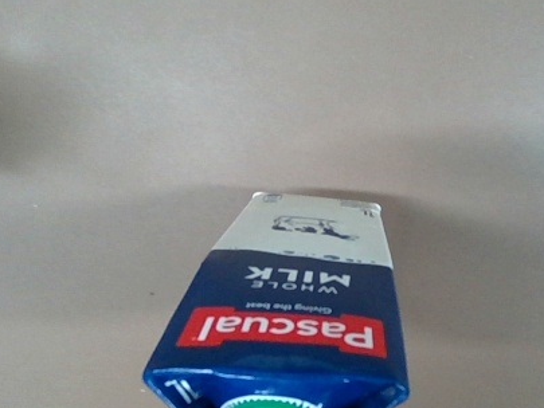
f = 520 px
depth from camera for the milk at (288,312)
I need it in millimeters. 150
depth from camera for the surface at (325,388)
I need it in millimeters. 122
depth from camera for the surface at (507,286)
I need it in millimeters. 365
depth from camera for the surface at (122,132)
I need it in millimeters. 378
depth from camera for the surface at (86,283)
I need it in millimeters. 396
